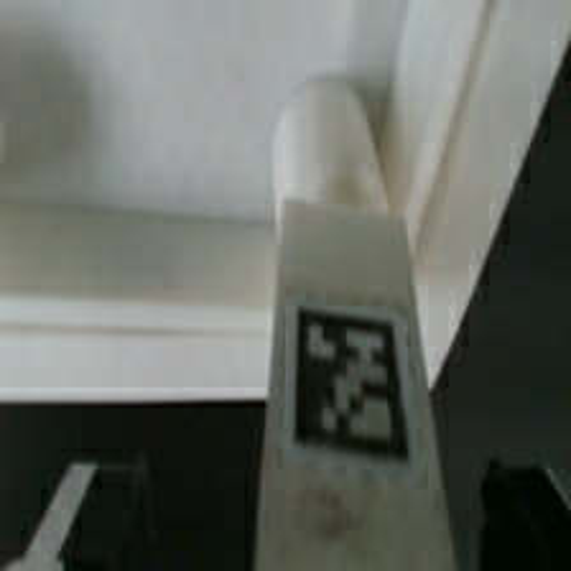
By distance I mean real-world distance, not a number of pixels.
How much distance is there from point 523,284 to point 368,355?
5.15 inches

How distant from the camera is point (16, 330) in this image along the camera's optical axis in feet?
0.406

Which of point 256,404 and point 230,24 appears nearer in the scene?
point 230,24

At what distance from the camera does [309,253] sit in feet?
0.303

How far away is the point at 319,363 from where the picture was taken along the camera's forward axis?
0.262ft

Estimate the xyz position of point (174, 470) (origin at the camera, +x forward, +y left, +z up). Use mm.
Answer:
(207, 59, -55)

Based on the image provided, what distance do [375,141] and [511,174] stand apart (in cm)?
4.1

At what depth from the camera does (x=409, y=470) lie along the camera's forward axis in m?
0.071

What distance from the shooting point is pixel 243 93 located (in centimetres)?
12.5

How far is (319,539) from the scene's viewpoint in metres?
0.065

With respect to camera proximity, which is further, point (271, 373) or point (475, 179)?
point (475, 179)

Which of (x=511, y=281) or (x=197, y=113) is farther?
(x=511, y=281)

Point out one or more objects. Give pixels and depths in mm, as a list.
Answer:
- panel (128, 281): 127 mm
- leg (345, 383): 78 mm

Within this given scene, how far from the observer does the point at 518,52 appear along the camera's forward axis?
3.87 inches

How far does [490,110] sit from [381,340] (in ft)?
0.166

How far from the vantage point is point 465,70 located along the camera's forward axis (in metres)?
0.100

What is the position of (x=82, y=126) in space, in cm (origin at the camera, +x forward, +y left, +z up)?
(12.4, 6.4, 2.7)

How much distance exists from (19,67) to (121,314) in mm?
48
